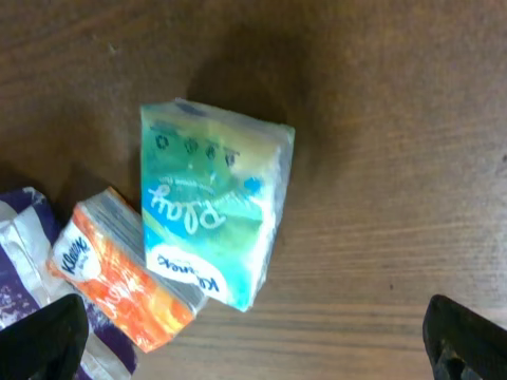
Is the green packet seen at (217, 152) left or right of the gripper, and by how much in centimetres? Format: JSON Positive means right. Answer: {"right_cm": -1.1}
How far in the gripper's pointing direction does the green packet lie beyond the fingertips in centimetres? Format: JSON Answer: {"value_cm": 3.3}
